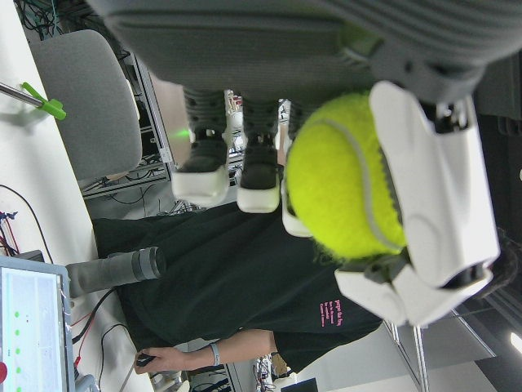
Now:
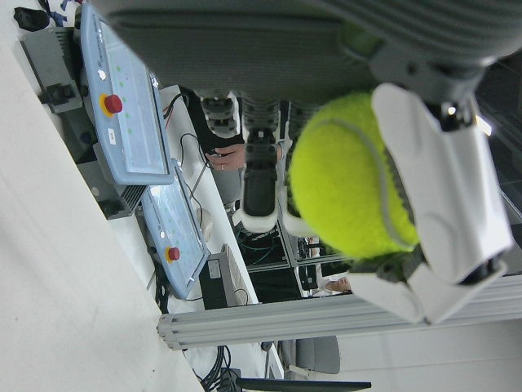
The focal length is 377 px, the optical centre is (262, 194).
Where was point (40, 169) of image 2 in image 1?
out of view
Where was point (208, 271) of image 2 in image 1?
out of view
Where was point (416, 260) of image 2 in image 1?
on the gripper
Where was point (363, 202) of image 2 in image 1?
moved
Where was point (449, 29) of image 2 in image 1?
on the gripper
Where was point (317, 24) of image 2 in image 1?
on the gripper
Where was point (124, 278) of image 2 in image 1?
out of view
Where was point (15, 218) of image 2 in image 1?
out of view
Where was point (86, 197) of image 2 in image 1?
out of view
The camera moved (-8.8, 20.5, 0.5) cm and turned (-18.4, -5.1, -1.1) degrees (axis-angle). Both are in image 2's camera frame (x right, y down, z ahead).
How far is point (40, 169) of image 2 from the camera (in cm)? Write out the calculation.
Same point in image 1: out of view, so can't triangulate
Depth: about 45.8 cm
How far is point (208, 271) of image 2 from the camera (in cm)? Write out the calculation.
Same point in image 1: out of view, so can't triangulate
Depth: about 105.4 cm
